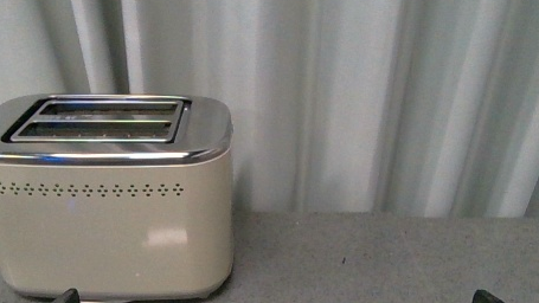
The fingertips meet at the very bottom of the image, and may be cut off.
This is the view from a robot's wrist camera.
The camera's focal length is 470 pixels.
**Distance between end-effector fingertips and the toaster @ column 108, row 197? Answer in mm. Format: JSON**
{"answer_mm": 343}

